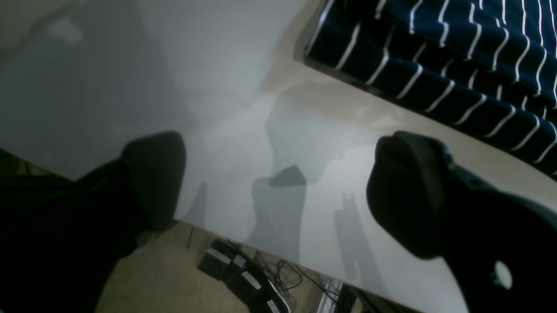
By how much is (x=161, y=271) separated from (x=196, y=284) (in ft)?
0.439

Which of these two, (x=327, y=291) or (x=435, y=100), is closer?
(x=435, y=100)

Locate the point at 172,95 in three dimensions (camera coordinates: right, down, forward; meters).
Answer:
(-0.078, -0.044, 0.165)

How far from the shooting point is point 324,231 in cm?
16.7

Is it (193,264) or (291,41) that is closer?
(291,41)

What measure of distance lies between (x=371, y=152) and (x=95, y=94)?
0.200m

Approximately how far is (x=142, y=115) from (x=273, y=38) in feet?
0.355

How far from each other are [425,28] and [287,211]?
156mm

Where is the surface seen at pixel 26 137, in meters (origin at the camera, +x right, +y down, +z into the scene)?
(-0.169, -0.014, 0.152)

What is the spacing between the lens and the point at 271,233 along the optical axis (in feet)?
0.533

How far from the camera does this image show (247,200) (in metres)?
0.162

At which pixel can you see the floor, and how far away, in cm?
[173, 274], 83.7 cm

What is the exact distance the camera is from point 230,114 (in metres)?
0.167

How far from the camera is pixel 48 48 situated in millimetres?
161

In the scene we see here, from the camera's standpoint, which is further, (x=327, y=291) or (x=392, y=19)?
(x=327, y=291)

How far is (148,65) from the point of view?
0.166 metres

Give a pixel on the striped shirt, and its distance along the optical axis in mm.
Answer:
[434,56], 171 mm

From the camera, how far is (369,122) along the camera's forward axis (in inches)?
7.00

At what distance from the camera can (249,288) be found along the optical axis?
2.631 feet
